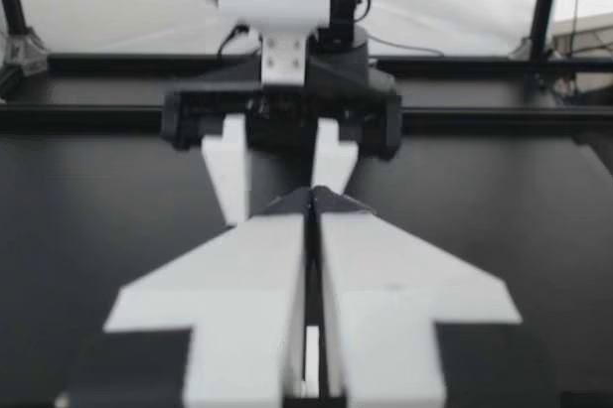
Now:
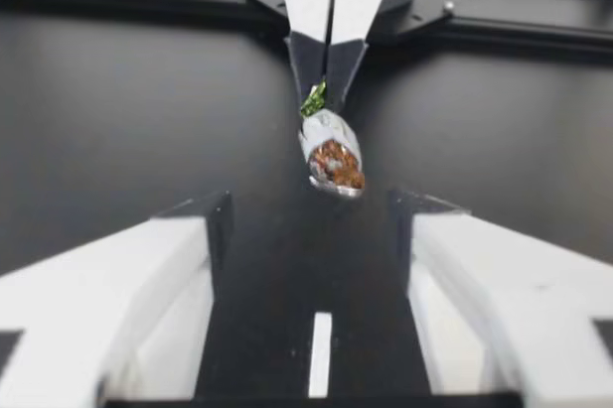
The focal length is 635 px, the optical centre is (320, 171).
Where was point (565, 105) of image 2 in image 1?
[495, 168]
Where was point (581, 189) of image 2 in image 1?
[509, 228]
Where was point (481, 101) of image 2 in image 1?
[429, 171]
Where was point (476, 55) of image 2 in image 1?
[423, 136]
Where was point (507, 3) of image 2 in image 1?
[446, 94]
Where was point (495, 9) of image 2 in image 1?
[436, 99]
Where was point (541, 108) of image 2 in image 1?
[476, 172]
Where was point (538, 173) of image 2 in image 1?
[476, 219]
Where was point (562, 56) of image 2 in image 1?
[492, 130]
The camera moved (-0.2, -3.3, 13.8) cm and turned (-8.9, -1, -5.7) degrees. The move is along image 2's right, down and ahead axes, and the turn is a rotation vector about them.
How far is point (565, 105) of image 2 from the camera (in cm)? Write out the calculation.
Match in image 1: (495, 168)
Lens distortion: small
Without the rotation = (495, 168) rotated by (8.9, 1, 5.7) degrees = (513, 87)
Disparity in x = 513 - 565 = -52 px
Pixels from centre = 513 - 320 = 193 px
Depth = (focal length * move right - pixels from centre * move ahead) / disparity = (635 * (-0.2) - 193 * 13.8) / (-52) = (-127 - 2663.4) / (-52) = -2790.4 / (-52) = 53.7 cm
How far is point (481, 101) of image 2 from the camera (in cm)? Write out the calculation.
Match in image 1: (429, 171)
Lens distortion: small
Without the rotation = (429, 171) rotated by (8.9, 1, 5.7) degrees = (446, 83)
Disparity in x = 446 - 481 = -35 px
Pixels from centre = 446 - 320 = 126 px
Depth = (focal length * move right - pixels from centre * move ahead) / disparity = (635 * (-0.2) - 126 * 13.8) / (-35) = (-127 - 1738.8) / (-35) = -1865.8 / (-35) = 53.3 cm
